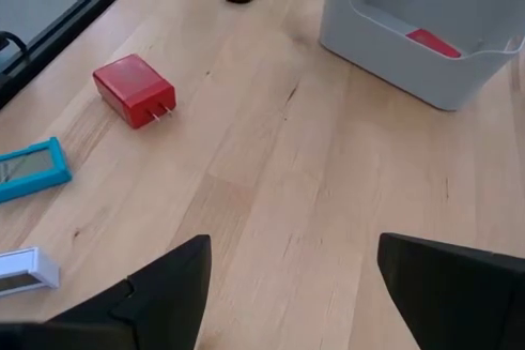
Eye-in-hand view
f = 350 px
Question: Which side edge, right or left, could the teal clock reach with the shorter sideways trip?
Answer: left

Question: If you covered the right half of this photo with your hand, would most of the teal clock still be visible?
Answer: yes

